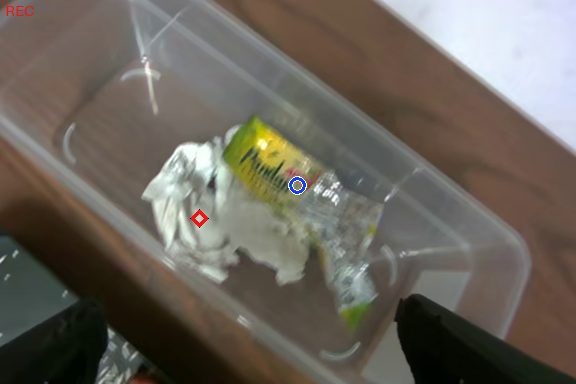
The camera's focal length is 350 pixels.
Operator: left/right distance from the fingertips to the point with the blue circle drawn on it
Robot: 0.03 metres right
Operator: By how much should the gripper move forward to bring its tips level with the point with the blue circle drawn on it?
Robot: approx. 0.15 metres
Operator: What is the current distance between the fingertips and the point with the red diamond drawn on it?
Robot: approx. 0.16 metres
